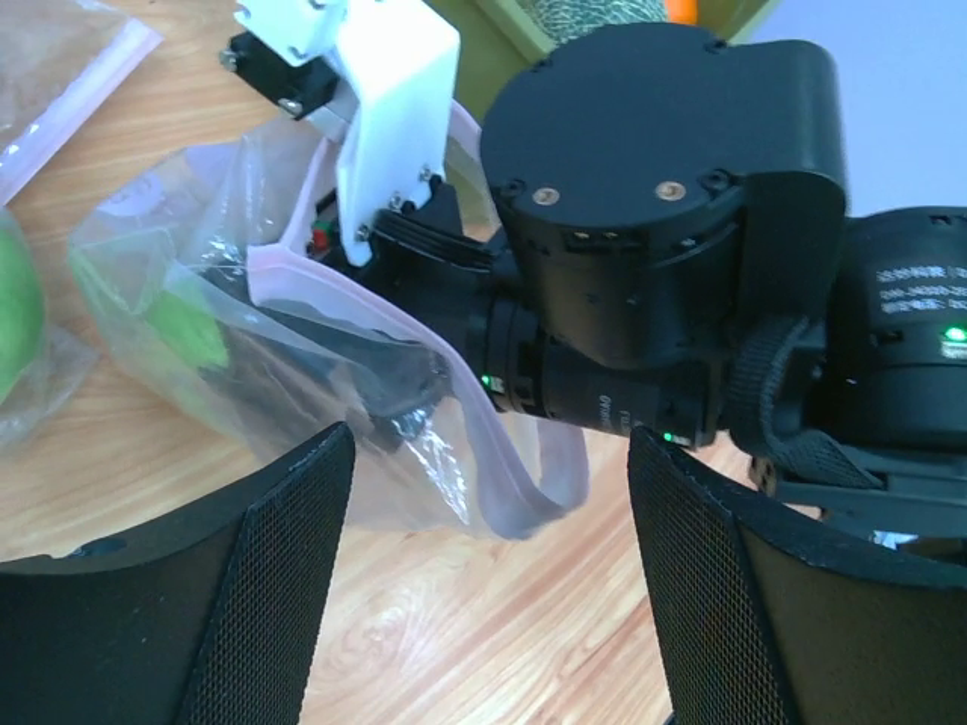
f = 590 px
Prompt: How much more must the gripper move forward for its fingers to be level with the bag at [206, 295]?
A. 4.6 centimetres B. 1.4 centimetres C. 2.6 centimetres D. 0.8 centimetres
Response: A

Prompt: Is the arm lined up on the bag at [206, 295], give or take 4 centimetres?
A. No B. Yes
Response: A

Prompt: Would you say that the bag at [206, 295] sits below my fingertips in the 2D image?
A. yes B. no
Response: B

